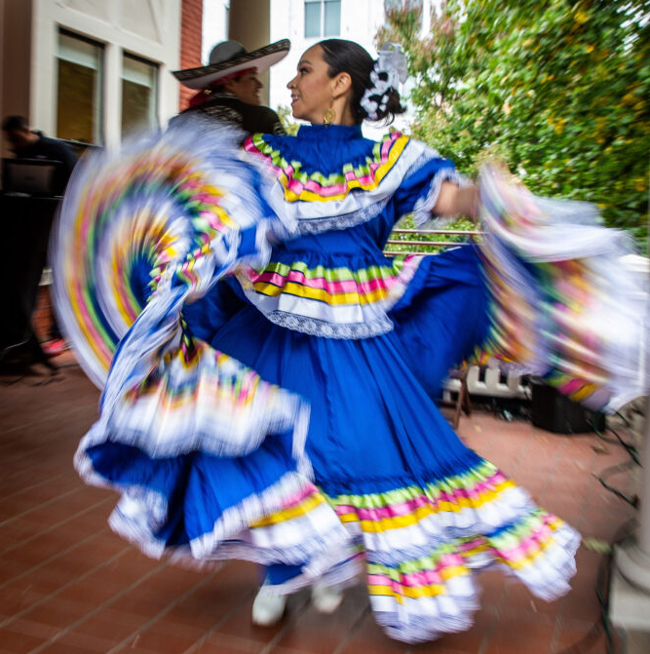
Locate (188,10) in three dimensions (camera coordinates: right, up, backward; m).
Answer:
(-1.52, 3.53, -8.33)

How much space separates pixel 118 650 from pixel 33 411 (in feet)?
8.53

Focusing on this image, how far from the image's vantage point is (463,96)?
8498mm

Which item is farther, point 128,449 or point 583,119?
point 583,119

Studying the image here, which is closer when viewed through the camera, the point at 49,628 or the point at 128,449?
the point at 128,449

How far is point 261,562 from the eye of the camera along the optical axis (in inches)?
69.7

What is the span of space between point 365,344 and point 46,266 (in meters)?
4.20

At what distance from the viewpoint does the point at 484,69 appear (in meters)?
5.84

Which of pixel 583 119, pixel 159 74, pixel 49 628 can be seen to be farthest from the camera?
pixel 159 74

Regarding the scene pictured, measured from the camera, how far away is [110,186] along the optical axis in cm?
182

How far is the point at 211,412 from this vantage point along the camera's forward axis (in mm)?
1640

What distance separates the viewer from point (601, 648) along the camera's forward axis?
6.32 feet

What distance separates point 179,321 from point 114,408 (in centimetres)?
29

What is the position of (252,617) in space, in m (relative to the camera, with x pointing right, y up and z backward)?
(-0.20, -0.79, -2.05)

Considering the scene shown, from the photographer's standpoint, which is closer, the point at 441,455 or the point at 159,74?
the point at 441,455

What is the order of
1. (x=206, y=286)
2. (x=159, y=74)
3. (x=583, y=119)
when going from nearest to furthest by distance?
(x=206, y=286)
(x=583, y=119)
(x=159, y=74)

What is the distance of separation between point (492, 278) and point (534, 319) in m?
0.17

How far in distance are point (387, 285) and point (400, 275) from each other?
0.21ft

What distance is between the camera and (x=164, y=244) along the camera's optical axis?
1.71 metres

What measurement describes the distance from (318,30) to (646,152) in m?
17.9

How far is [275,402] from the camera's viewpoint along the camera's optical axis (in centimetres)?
170

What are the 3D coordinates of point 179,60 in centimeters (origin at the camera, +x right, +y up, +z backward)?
(-159, 291, -819)

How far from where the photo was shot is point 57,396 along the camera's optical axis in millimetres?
4588
